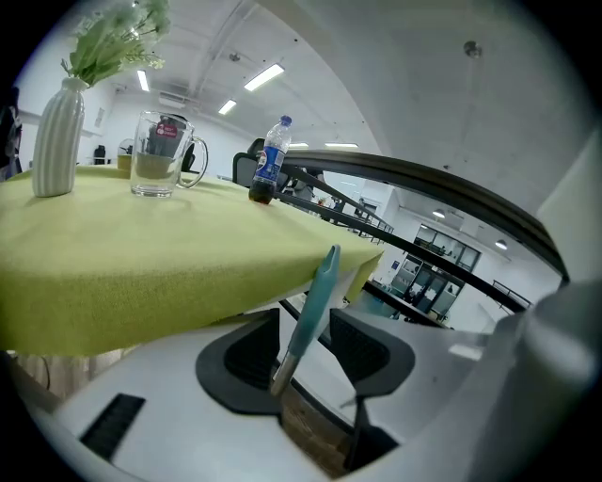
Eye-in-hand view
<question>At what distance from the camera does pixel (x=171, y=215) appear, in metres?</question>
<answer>It's about 0.101 metres away.</answer>
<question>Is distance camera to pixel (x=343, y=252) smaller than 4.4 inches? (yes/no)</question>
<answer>no</answer>
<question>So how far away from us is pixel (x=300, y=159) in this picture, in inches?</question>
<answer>Around 24.1 inches.</answer>
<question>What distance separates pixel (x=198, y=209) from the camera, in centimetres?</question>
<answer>The camera is 14.1 centimetres from pixel (x=198, y=209).</answer>
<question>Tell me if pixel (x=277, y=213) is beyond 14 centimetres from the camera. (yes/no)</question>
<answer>yes</answer>
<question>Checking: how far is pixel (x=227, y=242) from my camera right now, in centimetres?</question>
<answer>Maybe 9.8 centimetres.</answer>
